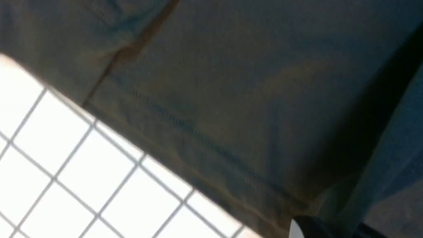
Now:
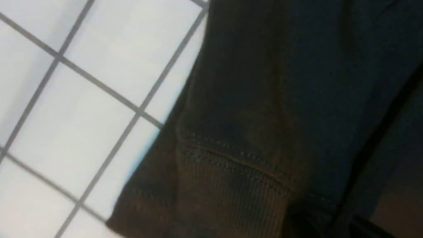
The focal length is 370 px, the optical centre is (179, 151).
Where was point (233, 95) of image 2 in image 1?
out of view
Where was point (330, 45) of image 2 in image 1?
out of view
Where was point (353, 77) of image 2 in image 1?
out of view
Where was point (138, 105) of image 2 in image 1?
out of view
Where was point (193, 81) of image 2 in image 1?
out of view
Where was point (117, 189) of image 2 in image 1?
out of view
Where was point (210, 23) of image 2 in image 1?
out of view
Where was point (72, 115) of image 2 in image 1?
out of view
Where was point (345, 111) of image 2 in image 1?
out of view
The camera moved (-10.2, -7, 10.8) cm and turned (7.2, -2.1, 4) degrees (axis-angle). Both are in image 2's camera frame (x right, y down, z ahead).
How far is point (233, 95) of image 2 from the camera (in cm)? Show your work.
In image 1: out of view, so can't triangulate
Depth by eye ≈ 12.6 cm
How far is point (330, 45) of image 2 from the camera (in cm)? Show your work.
In image 1: out of view, so can't triangulate
Depth by eye ≈ 11.9 cm
